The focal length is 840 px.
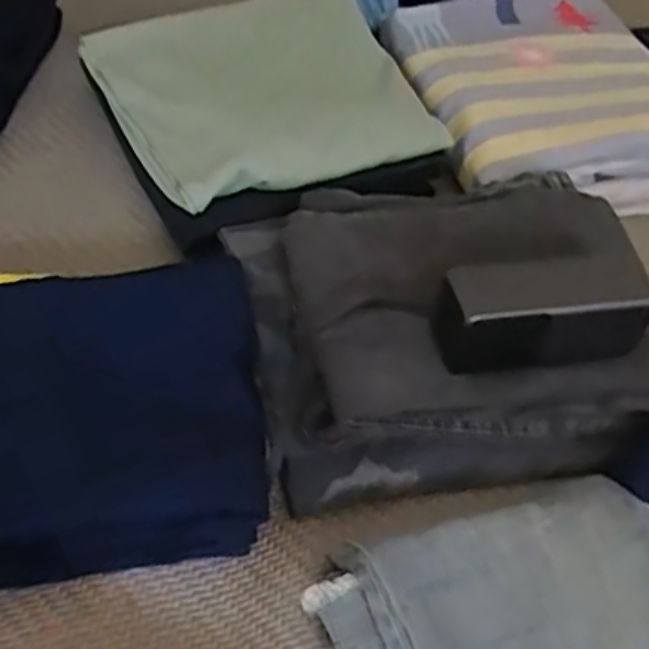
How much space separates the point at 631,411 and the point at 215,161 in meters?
0.36

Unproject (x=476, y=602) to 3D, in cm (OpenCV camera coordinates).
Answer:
(8.4, 15.3, 45.2)

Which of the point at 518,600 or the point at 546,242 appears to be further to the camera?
the point at 546,242

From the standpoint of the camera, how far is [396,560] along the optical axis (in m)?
0.46

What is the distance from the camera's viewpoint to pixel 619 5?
118.1 cm

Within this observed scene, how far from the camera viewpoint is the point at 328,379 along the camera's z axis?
52.7 cm

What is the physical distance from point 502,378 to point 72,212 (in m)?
0.37

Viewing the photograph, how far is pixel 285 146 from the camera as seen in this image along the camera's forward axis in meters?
0.66

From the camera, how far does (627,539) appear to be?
1.584ft

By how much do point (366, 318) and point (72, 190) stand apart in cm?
29.4

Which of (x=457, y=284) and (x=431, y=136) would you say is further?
(x=431, y=136)

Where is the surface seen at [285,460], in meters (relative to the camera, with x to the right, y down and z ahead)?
(-0.024, 0.083, 0.507)

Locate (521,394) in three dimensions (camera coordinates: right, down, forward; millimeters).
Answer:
(127, 46, 545)

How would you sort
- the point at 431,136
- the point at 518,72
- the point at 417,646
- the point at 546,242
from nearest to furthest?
the point at 417,646
the point at 546,242
the point at 431,136
the point at 518,72

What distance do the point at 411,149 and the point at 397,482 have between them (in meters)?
0.32

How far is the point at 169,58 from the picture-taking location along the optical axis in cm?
84.2

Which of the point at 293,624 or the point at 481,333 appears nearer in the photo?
the point at 293,624

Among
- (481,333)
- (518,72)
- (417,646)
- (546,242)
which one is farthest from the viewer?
(518,72)

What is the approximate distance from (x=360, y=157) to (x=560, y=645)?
412 mm

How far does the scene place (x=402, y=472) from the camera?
1.745 feet

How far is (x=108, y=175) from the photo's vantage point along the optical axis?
0.70 meters

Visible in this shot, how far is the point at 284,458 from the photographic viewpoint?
0.51 meters

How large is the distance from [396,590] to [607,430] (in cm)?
20.3
